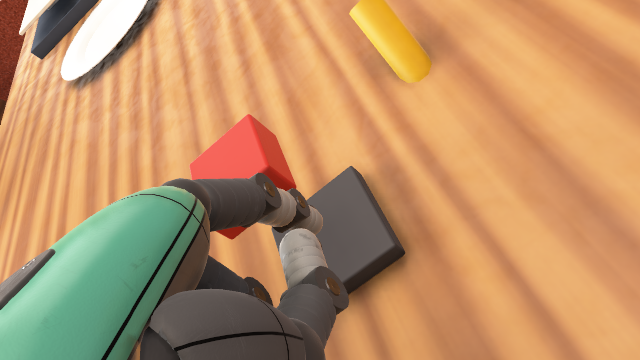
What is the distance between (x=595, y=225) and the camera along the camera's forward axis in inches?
9.96

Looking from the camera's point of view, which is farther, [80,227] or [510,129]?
[510,129]

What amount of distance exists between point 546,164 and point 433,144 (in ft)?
0.258

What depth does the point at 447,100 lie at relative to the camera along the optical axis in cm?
35.2

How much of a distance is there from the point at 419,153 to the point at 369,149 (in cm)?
4.5

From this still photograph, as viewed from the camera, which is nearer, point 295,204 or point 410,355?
point 295,204

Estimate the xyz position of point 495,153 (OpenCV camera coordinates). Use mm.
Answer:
(111, -17, 308)

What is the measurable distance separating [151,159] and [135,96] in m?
0.166

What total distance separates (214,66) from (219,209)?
48.0 centimetres

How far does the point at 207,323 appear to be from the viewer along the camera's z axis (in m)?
0.097

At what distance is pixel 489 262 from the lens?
0.907ft

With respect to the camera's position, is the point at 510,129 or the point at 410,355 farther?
the point at 510,129

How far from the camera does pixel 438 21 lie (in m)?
0.398

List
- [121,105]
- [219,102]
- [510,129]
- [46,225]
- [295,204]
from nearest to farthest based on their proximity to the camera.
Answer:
[295,204] → [510,129] → [219,102] → [46,225] → [121,105]

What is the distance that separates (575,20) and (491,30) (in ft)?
0.188

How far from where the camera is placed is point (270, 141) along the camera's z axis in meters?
0.278

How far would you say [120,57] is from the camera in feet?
2.663

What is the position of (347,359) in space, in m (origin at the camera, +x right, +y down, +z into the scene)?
(0.017, 0.110, 0.300)

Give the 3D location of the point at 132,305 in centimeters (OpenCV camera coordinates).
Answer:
(-3.5, 2.4, 9.2)

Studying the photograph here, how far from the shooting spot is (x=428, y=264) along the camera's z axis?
0.979ft

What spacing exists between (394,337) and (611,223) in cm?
13.3

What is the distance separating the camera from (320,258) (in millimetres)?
171

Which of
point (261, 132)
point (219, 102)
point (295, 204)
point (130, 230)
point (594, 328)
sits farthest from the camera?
point (219, 102)
